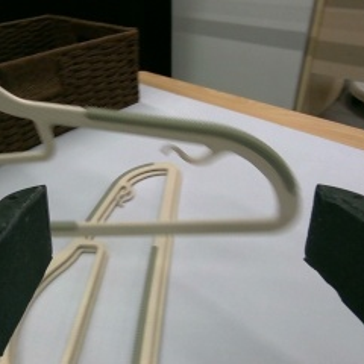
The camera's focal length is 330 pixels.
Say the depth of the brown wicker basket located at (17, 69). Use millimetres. About 385 mm.
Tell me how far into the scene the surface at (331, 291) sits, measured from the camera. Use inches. I'd say 10.6 in.
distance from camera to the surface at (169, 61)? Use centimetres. Somewhere near 164.5 cm.
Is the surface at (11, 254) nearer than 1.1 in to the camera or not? No.
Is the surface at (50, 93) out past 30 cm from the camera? Yes.
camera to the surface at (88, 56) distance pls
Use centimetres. It's about 45.8 cm away.
